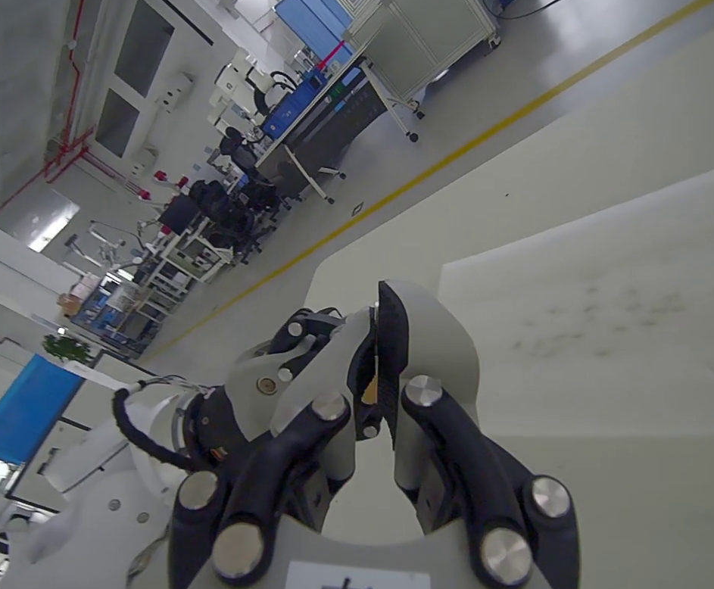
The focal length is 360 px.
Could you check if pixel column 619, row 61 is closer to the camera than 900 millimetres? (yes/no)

No.

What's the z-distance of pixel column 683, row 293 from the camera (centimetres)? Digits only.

23.1

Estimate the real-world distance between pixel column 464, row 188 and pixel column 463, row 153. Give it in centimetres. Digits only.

186.3

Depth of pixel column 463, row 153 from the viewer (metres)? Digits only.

2.165

